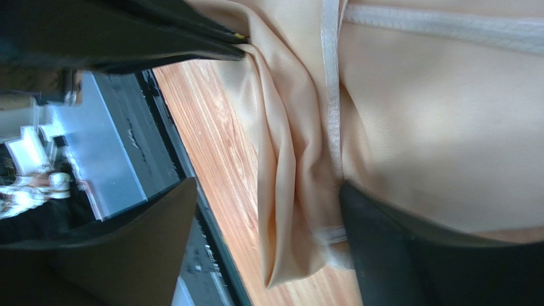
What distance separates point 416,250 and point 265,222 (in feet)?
0.300

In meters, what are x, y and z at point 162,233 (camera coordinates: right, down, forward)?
(-0.037, 0.029, 0.096)

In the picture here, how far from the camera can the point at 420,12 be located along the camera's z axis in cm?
10.9

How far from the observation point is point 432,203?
12.9cm

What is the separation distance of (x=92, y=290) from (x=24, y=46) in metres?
0.063

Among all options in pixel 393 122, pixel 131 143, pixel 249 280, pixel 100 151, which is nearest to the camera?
pixel 393 122

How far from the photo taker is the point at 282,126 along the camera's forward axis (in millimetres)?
147

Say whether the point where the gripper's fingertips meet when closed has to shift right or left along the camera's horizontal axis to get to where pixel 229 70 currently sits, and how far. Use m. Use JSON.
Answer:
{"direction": "left", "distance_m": 0.024}

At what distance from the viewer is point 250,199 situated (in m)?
0.230

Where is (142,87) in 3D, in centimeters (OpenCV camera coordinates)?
(-14.2, -7.3, 30.7)

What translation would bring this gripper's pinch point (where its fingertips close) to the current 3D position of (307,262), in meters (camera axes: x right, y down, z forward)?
(0.022, 0.043, 0.000)

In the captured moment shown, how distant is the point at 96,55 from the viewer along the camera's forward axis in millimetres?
92

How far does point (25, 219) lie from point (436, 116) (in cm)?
119.3

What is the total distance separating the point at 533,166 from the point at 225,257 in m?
0.273

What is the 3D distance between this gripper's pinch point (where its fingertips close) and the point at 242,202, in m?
0.097

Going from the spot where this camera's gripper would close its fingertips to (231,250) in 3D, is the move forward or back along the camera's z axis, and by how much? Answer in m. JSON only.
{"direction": "forward", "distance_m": 0.131}

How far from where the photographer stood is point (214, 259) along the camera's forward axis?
0.312m

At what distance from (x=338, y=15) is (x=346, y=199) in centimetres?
8.4

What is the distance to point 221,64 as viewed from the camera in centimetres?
18.1

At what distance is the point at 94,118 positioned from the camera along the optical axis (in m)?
0.450

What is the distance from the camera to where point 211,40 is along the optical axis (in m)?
0.142

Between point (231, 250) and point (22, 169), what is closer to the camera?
point (231, 250)

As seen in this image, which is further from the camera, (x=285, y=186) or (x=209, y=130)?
(x=209, y=130)

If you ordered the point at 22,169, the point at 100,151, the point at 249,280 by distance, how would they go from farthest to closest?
the point at 22,169, the point at 100,151, the point at 249,280

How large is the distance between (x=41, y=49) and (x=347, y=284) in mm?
198

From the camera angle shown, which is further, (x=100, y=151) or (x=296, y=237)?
(x=100, y=151)

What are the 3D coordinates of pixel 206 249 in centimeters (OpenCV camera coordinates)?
(-7.1, 11.2, 31.4)
